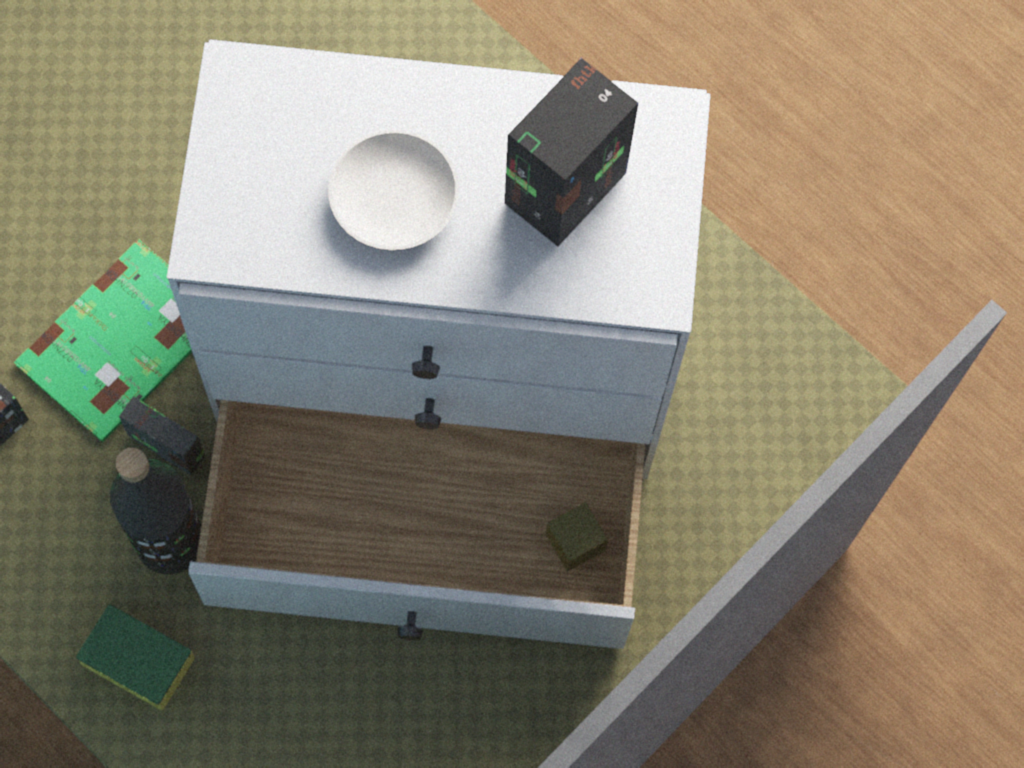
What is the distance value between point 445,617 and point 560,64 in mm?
1254

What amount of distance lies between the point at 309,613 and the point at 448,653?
6.16 inches

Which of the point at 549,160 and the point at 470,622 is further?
the point at 470,622

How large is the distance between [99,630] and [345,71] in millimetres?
681

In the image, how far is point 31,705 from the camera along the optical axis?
3.01m

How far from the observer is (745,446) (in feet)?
8.11

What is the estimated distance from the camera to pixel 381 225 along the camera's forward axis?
2.02 meters

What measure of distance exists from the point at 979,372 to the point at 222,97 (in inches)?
58.89

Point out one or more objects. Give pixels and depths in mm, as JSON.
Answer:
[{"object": "box", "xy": [162, 435], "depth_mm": 2384}, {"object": "book", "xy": [111, 343], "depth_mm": 2481}]

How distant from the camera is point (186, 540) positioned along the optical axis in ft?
7.64

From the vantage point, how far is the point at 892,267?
3.24 meters

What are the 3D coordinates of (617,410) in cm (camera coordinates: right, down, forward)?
(10.5, 2.6, 220.1)

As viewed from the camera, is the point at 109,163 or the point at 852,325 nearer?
the point at 109,163

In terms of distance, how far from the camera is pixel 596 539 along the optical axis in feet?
7.78

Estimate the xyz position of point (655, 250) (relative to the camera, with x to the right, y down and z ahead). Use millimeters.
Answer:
(132, -123, 2026)

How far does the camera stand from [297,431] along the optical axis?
2.46 metres

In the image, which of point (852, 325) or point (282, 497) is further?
point (852, 325)

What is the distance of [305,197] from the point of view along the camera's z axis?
2.04 m
